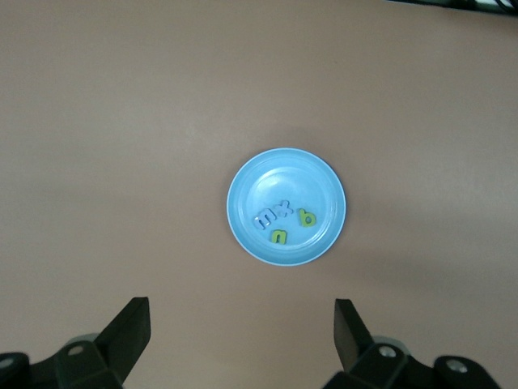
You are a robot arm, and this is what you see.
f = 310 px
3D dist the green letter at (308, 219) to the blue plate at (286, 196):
54mm
